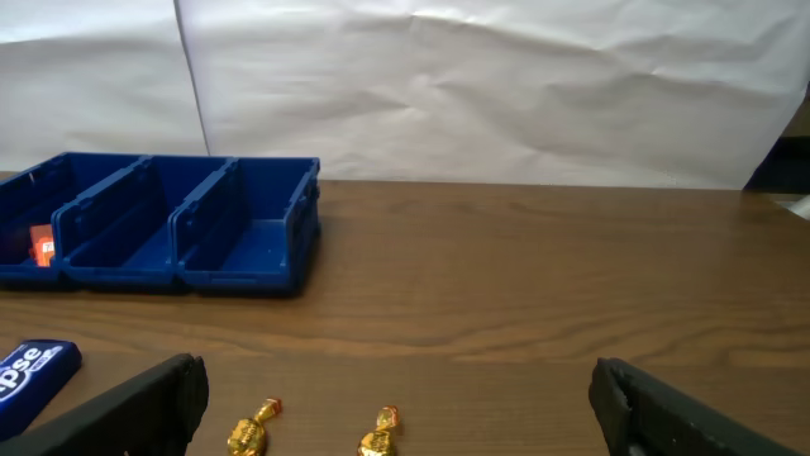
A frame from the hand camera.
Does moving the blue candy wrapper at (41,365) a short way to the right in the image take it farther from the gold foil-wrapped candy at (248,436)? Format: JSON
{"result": "no"}

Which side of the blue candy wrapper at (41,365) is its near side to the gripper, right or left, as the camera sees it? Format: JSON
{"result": "right"}

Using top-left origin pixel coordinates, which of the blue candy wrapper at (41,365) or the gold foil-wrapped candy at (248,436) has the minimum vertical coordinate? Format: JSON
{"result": "the blue candy wrapper"}

